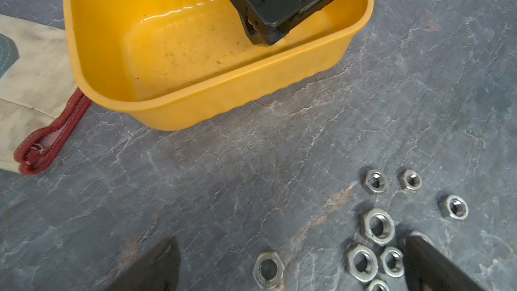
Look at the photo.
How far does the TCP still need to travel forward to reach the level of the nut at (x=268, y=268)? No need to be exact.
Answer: 0.05 metres
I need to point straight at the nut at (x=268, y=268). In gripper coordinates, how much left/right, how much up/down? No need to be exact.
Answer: left by 0.02 metres; down by 0.09 metres
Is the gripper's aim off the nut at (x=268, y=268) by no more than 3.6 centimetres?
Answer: no
